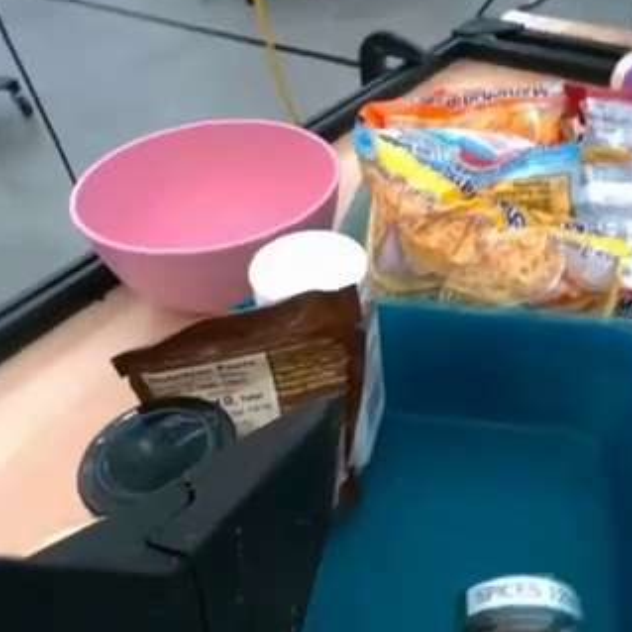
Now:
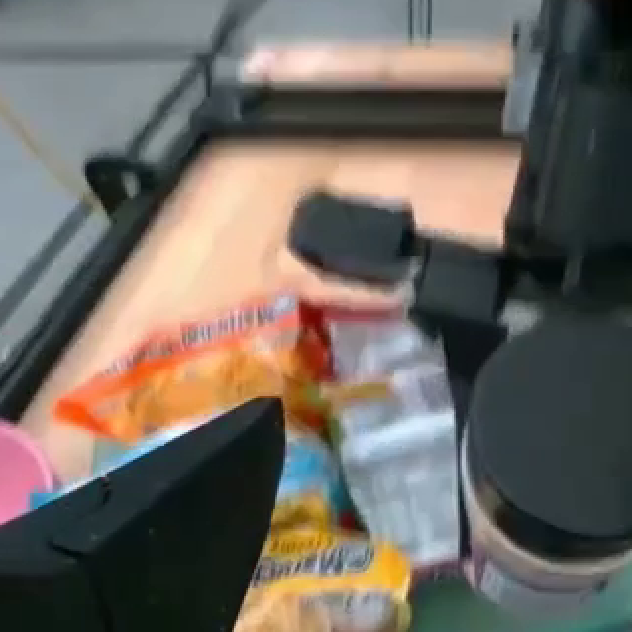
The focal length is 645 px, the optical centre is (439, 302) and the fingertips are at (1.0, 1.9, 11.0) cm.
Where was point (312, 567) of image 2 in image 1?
[558, 225]
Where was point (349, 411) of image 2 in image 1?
[593, 166]
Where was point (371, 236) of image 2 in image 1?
out of view
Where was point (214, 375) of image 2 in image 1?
[484, 127]
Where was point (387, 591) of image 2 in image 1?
[616, 255]
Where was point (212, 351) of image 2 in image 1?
[489, 108]
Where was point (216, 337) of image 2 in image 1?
[495, 99]
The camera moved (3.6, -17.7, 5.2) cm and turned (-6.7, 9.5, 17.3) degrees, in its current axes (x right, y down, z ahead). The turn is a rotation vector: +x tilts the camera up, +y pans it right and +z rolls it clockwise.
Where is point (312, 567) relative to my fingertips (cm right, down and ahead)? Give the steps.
In image 1: (558, 225)
Lens distortion: small
Without the rotation = (558, 225) rotated by (6.7, -9.5, -17.3) degrees = (413, 133)
Parallax in y = 133 - 567 = -434 px
Pixels from centre = 133 - 302 = -169 px
Depth = (focal length * move down - pixels from centre * move ahead) / parallax = (645 * (-17.7) - (-169) * 5.2) / (-434) = (-11416.5 - (-878.8)) / (-434) = -10537.7 / (-434) = 24.3 cm
Right of the camera = (x - centre x) * depth / focal length = (312 - 439) * 24.3 / 645 = -4.8 cm
Down from the camera = (y - centre y) * depth / focal length = (567 - 302) * 24.3 / 645 = 10.0 cm
From the fingertips = (right, down, depth) - fingertips = (-4.8, 10.0, 24.3) - (1.0, 1.9, 11.0) = (-5.8, 8.1, 13.3) cm
Between the fingers? no
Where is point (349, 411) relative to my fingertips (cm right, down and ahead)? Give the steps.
In image 1: (593, 166)
Lens distortion: small
Without the rotation = (593, 166) rotated by (6.7, -9.5, -17.3) degrees = (429, 65)
Parallax in y = 65 - 411 = -346 px
Pixels from centre = 65 - 302 = -237 px
Depth = (focal length * move down - pixels from centre * move ahead) / parallax = (645 * (-17.7) - (-237) * 5.2) / (-346) = (-11416.5 - (-1232.4)) / (-346) = -10184.1 / (-346) = 29.4 cm
Right of the camera = (x - centre x) * depth / focal length = (349 - 439) * 29.4 / 645 = -4.1 cm
Down from the camera = (y - centre y) * depth / focal length = (411 - 302) * 29.4 / 645 = 5.0 cm
From the fingertips = (right, down, depth) - fingertips = (-4.1, 5.0, 29.4) - (1.0, 1.9, 11.0) = (-5.1, 3.1, 18.4) cm
Between the fingers? no
